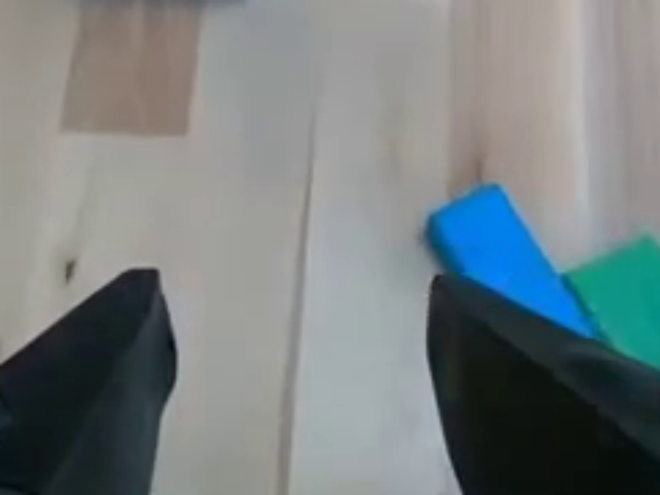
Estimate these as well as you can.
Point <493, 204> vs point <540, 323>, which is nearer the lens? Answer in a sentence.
Pretty sure it's point <540, 323>.
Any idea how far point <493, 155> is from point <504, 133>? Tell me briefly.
Around 0.9 cm, point to point.
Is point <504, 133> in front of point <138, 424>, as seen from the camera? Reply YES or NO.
NO
